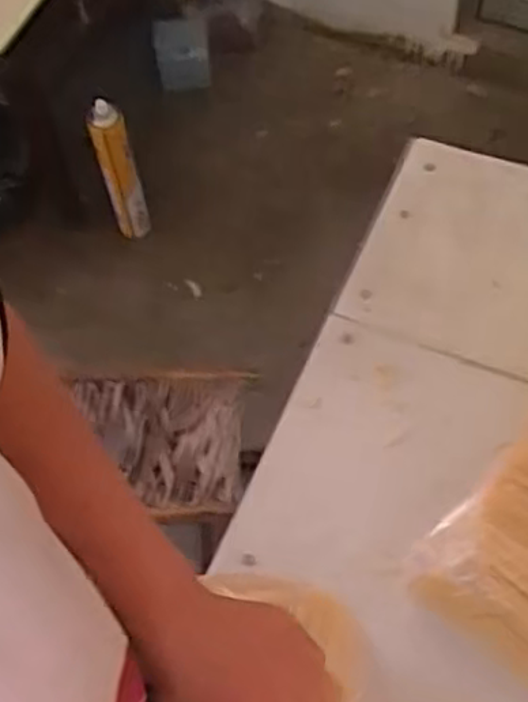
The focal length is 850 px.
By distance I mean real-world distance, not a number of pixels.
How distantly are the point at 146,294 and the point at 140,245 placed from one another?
11.0 centimetres

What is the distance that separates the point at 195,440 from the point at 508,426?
2.007 ft

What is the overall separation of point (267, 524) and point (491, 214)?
0.466 metres

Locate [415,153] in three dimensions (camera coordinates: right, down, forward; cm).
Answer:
(17.9, -22.8, 103.4)

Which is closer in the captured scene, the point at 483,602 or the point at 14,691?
the point at 14,691

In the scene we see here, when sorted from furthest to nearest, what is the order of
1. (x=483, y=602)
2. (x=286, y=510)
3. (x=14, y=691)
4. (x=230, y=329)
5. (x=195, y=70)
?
(x=195, y=70), (x=230, y=329), (x=286, y=510), (x=483, y=602), (x=14, y=691)

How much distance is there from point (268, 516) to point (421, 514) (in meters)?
0.136

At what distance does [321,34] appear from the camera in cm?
217.0

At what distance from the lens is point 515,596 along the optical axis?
597 mm

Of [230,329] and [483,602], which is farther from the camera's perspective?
[230,329]

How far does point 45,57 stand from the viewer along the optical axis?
6.525 feet

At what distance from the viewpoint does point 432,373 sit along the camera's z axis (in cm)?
85.7

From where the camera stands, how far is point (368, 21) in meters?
2.518

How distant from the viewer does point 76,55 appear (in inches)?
78.21

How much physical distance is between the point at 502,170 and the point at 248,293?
2.874ft

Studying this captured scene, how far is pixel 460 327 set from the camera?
0.896 metres

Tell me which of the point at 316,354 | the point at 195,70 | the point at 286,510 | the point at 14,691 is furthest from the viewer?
the point at 195,70

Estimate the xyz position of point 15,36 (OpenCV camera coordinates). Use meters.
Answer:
(-0.527, -0.660, 1.960)

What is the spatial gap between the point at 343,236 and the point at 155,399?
27.86 inches

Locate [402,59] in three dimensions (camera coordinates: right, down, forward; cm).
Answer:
(33.4, -68.7, 214.8)

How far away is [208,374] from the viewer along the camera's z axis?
4.301 ft

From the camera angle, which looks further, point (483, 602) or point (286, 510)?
point (286, 510)

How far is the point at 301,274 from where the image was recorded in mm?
1821
